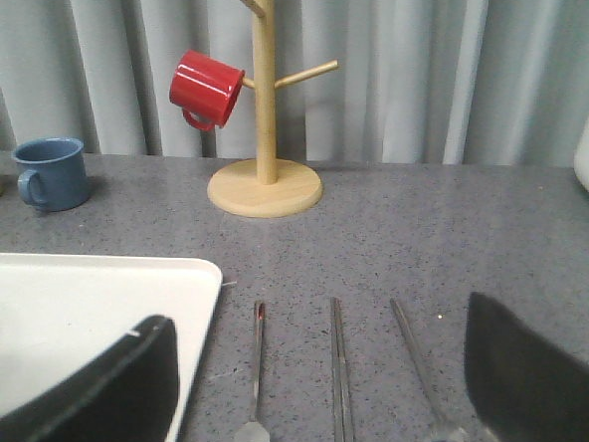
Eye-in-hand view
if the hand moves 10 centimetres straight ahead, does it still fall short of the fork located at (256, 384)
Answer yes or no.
yes
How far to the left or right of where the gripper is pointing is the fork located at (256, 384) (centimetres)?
left 4.9
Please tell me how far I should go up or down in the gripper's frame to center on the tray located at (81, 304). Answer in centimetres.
down 16.0
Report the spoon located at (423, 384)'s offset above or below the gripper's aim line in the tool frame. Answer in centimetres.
down 18.3
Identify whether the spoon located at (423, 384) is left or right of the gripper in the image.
right
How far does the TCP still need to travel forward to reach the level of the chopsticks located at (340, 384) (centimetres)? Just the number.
20.6
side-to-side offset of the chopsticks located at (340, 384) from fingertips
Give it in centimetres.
right 1.5
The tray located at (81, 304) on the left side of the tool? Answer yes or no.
yes
